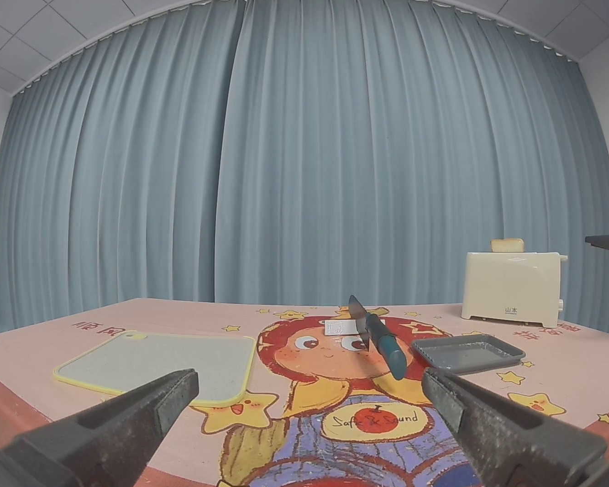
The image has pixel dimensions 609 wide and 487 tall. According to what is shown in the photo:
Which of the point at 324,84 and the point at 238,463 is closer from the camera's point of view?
the point at 238,463

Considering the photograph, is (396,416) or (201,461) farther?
(396,416)

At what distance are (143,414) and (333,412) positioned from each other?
0.626 ft

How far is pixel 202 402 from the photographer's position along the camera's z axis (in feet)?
0.636

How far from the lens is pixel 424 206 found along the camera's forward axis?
3.820 feet

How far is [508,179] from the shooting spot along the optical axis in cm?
114.4

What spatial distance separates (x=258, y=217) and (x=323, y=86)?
837 millimetres

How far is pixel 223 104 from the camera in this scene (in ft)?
4.033

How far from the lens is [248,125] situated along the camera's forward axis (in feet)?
4.021

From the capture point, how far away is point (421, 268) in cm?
114.5

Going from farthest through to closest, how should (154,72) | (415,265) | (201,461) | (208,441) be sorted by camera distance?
1. (154,72)
2. (415,265)
3. (208,441)
4. (201,461)

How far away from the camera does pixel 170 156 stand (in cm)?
122.4

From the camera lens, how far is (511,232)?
44.44 inches

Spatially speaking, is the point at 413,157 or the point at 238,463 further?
the point at 413,157

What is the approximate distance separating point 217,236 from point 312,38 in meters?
1.373

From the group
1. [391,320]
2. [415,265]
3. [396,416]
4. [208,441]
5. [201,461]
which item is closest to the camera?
[201,461]

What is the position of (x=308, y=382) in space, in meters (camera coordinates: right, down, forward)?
(0.005, 0.163, 0.254)

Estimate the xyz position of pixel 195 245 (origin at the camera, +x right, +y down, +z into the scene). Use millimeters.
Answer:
(-565, 8, 1166)

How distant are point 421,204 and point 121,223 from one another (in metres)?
1.722

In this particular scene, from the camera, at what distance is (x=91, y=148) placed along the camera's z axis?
4.153 feet

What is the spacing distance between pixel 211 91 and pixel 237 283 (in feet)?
3.716

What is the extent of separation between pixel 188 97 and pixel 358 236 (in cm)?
128.7

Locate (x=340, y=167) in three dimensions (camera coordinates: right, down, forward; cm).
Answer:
(18.0, -38.3, 117.3)
